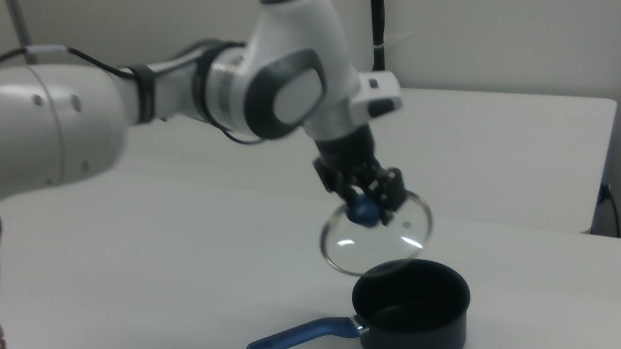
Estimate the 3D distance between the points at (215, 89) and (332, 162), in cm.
19.5
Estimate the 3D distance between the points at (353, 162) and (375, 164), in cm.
3.8
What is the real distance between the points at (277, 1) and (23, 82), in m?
0.30
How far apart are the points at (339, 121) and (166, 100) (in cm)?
20.8
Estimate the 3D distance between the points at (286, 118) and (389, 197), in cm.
21.8
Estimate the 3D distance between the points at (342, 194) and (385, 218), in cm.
7.2
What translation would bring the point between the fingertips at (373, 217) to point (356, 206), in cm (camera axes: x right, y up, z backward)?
-2.3, 1.6, -1.2
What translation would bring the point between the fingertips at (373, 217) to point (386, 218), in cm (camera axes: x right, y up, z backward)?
1.4, -0.2, 3.6
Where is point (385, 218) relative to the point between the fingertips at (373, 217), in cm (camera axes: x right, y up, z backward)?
1.2, -0.2, 3.8
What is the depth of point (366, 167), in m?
0.87
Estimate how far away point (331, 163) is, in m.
0.87
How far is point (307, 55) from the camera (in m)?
0.73
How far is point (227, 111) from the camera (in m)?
0.74
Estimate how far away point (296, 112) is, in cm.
73.7
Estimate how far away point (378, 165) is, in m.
0.88
